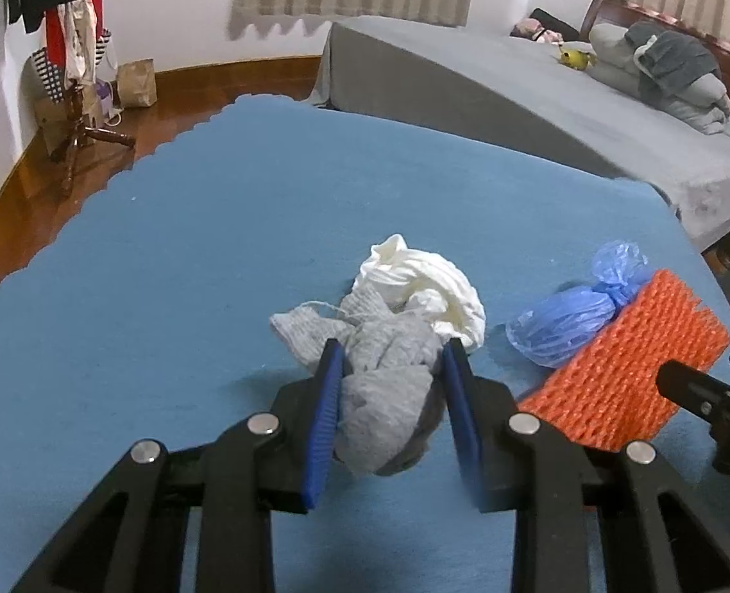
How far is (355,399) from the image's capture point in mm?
105

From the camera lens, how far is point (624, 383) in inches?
6.46

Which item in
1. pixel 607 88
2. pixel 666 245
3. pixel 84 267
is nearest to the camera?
pixel 84 267

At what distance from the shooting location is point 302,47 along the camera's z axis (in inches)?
79.76

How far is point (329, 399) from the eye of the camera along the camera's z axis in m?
0.10

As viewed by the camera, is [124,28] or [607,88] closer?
[607,88]

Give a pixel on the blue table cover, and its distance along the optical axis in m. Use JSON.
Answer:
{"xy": [166, 284], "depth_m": 0.230}

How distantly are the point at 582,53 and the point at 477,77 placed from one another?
117.9 centimetres

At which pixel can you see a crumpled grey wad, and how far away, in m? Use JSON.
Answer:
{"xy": [384, 413], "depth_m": 0.102}

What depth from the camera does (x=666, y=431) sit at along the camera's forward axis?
0.569ft

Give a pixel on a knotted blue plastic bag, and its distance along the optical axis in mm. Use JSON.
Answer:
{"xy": [570, 317], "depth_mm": 197}

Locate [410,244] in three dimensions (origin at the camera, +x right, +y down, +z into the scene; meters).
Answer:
(0.032, -0.037, 0.277)

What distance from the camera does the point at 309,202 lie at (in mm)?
306

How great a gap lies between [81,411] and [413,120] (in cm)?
133.6

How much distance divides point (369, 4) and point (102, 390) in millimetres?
2542

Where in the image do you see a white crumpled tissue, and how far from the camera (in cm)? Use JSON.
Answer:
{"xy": [429, 284], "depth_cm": 18.7}

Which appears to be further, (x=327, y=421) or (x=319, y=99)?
(x=319, y=99)

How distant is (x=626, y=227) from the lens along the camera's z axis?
0.33m

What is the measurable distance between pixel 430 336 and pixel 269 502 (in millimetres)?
72

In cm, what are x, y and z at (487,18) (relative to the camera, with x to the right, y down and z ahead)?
(90.9, -210.4, 235.1)

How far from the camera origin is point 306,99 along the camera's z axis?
1949 millimetres
